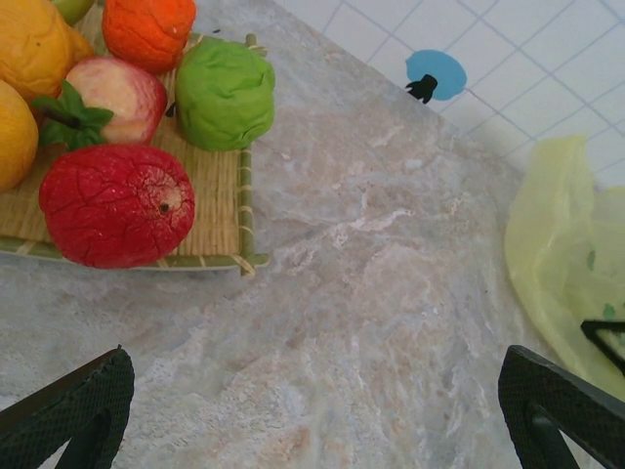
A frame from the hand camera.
How far forward of the tool tip is the green fruit at pixel (225, 82), along the tool axis, in cm? Just the number.
Answer:
17.7
how far the orange fruit at pixel (146, 33) from gripper fingers
Report lengths in cm. Just the number.
Answer:
24.2
Gripper pointing at the red fruit at pixel (118, 204) with under 4 centimetres of offset from its axis?
Answer:
no
Tell me whether the jaws would still fall short of the red fruit at pixel (118, 204) once pushed 4 centimetres along their axis.
Answer:
yes
Move the end effector until it points at the green fruit at pixel (225, 82) — how far in each direction, sideways and vertical, in cm? Just the number. Positive means right and up.
Answer:
[-5.4, +4.9]
how far forward along the gripper's pointing direction is the plastic bag at pixel (564, 232) relative to the finger tips
Report lengths in cm. Just the number.
Answer:
30.2
How far sideways must you move the gripper to be aligned with the plastic bag at pixel (564, 232), in cm? Just the number. Count right as positive.
Answer:
+27.5
